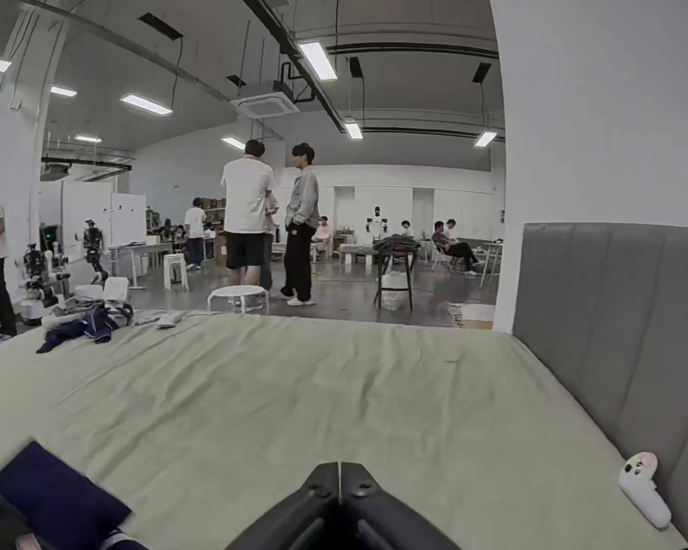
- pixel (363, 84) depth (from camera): 8.18 metres
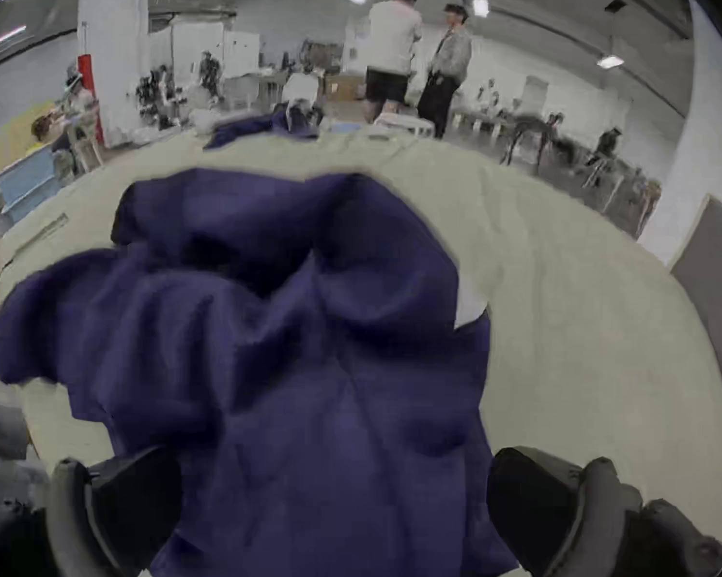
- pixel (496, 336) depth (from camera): 0.25 metres
